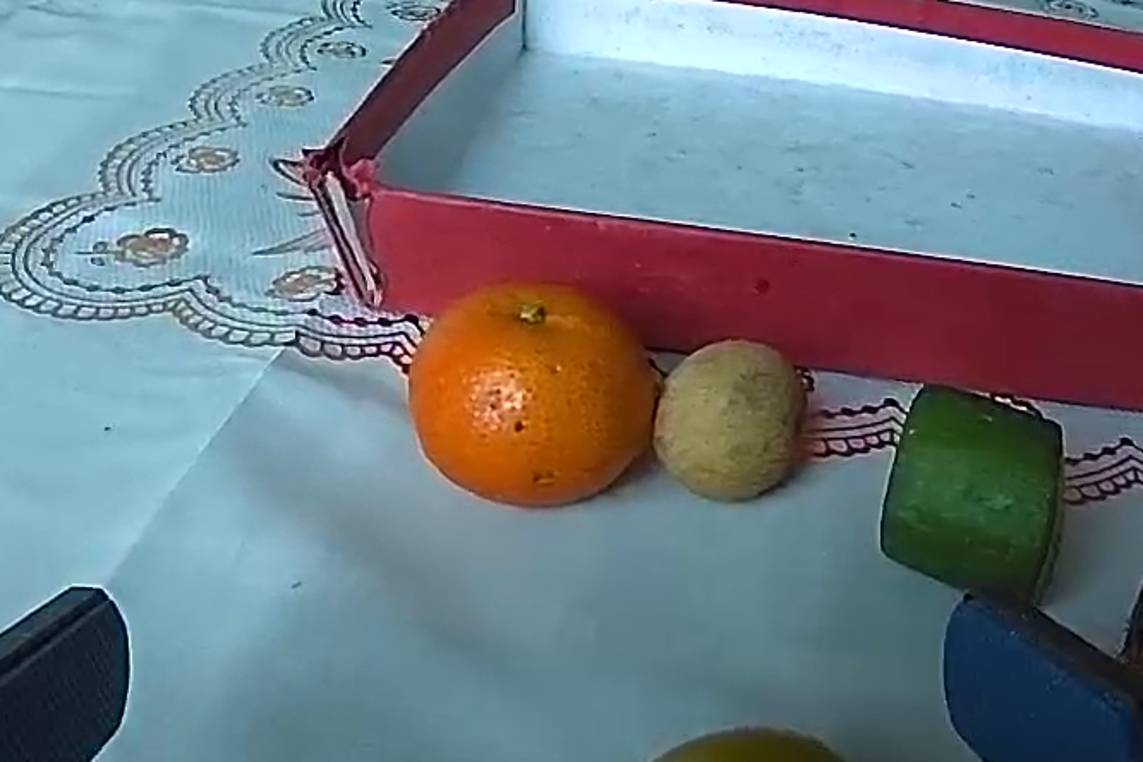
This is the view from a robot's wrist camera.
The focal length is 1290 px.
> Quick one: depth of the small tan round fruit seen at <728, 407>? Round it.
9 inches
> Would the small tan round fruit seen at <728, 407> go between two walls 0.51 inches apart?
no
